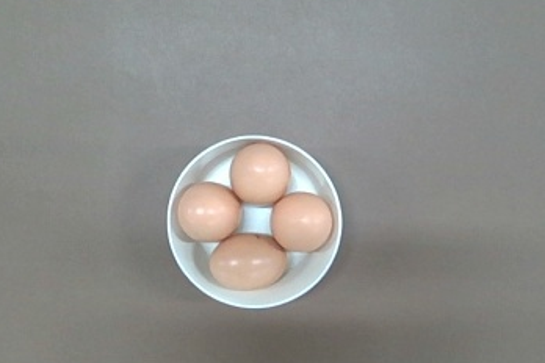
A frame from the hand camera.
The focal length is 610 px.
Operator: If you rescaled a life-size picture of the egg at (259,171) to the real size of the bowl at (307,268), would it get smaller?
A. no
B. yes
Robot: A
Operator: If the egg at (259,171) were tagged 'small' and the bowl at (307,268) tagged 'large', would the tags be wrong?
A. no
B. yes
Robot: A
